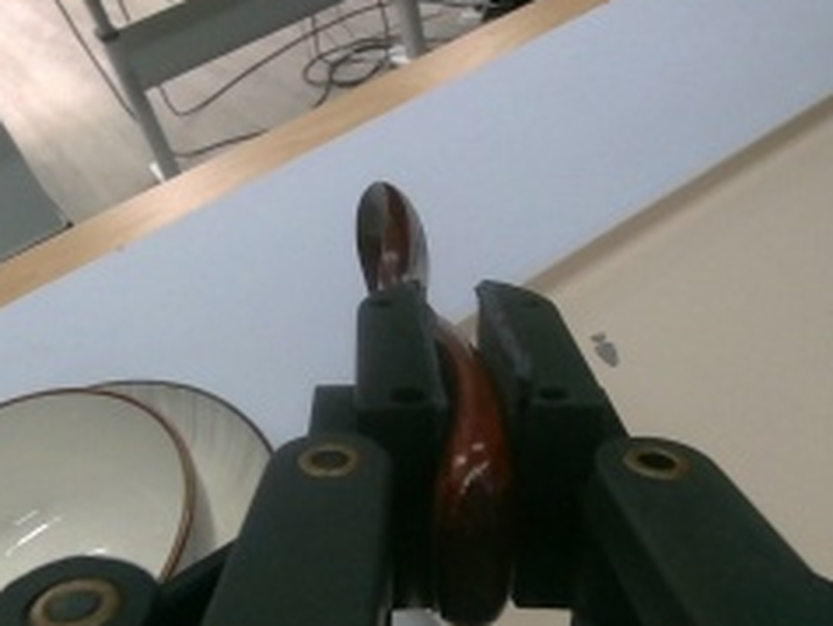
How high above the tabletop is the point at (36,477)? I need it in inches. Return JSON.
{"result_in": 2.1}
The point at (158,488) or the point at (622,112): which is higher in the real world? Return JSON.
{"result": "point at (158,488)"}
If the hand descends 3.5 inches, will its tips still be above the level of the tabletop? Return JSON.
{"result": true}
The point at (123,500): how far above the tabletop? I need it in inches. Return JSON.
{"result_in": 1.7}
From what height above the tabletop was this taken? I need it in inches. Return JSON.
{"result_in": 9.0}
